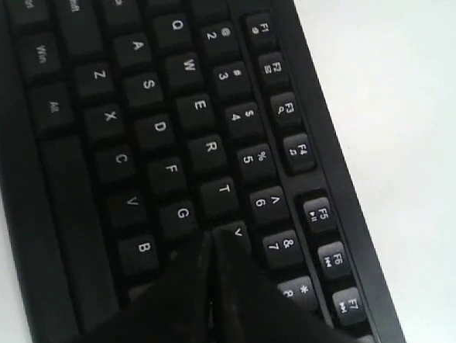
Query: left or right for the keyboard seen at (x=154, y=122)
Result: left
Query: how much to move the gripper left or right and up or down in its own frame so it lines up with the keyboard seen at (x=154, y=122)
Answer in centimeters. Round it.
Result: 2 to the left, 4 up
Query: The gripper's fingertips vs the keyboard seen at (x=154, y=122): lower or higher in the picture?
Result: lower
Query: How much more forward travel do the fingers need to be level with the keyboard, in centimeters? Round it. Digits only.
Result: 6
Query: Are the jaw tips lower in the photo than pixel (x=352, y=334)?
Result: no
